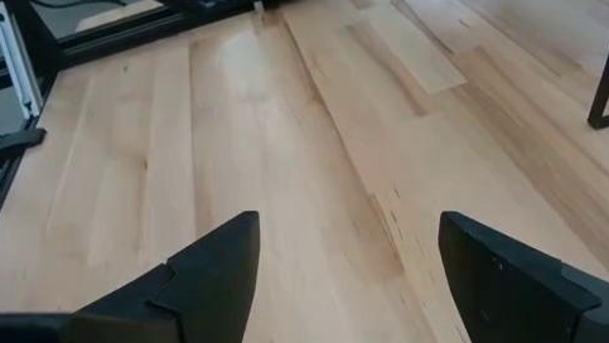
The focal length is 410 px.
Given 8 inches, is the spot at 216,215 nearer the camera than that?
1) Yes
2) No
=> 2
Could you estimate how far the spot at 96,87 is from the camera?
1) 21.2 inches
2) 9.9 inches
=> 1
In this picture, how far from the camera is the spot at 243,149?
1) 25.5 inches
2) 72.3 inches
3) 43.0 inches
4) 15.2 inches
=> 4
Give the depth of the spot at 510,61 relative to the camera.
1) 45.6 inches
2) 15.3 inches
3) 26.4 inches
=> 2
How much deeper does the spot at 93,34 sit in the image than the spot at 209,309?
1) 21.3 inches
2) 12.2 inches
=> 1
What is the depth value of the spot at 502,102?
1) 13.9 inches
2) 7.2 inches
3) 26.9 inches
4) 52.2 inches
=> 1
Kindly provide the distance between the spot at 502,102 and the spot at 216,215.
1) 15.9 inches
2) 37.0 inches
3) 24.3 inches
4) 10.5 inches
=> 4
